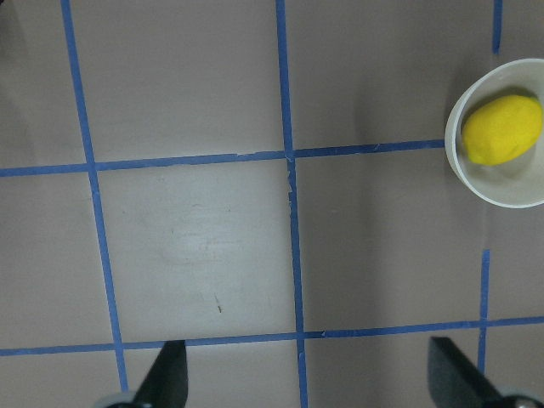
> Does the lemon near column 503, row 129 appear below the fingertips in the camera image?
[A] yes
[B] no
[B]
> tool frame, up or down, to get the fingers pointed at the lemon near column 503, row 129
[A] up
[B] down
[A]
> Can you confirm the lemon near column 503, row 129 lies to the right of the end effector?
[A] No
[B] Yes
[B]
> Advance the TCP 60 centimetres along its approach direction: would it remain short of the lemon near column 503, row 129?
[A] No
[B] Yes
[A]
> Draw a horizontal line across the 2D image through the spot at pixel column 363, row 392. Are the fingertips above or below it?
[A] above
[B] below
[A]
